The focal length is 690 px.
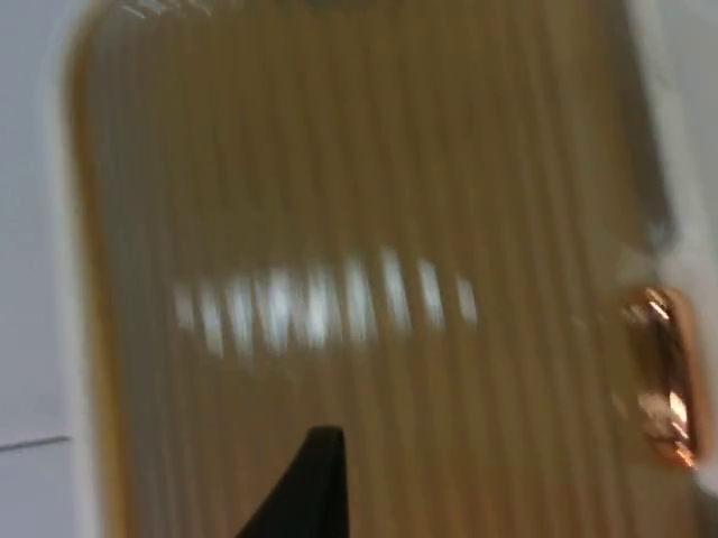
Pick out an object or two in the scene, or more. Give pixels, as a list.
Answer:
- handle (662,376)
- ribbed lid (338,224)

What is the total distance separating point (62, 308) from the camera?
45.4 cm

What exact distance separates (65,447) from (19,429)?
0.03m

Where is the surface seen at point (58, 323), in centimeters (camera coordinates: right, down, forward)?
(-19.8, 2.7, 45.2)

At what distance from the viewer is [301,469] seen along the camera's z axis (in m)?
0.13

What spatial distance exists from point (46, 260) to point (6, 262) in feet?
0.08

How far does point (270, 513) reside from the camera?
0.12 m

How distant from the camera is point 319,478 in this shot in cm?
12.6

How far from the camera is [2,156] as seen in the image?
43.8 centimetres

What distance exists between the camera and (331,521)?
13.2 centimetres

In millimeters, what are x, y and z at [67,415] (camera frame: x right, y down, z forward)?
(-192, 87, 452)

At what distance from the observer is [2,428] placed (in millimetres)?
428

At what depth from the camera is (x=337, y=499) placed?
13.7cm
